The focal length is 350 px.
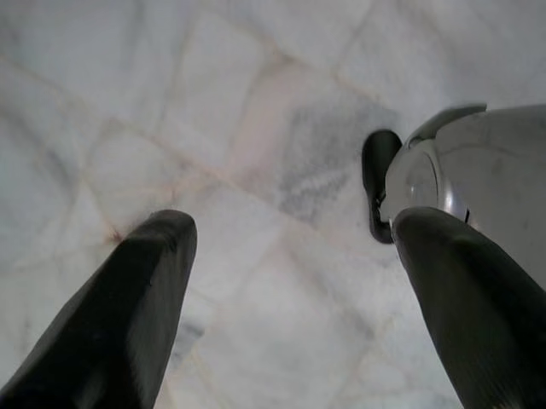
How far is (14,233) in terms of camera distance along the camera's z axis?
0.757 metres

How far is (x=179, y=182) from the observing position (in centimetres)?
64.9

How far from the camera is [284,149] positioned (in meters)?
0.609

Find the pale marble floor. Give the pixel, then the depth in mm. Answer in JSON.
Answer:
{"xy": [257, 102], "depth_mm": 603}

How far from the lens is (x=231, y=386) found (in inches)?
27.68

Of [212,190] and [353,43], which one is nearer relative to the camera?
[353,43]

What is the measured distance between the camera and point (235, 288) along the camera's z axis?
2.185ft

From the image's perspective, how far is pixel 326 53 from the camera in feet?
1.877

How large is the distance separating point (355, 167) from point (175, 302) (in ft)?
1.791

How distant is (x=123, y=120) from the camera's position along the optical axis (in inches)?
25.52

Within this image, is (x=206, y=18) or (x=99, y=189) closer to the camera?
(x=206, y=18)

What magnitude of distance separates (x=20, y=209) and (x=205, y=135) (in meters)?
0.458

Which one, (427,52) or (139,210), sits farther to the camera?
(139,210)

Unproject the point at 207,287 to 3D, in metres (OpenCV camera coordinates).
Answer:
(-0.137, 0.157, 0.674)

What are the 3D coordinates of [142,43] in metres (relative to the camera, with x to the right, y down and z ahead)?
(-0.245, -0.296, 0.619)

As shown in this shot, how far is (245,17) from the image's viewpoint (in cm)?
58.2

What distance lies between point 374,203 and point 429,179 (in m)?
0.339

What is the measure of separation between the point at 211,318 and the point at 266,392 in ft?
0.613
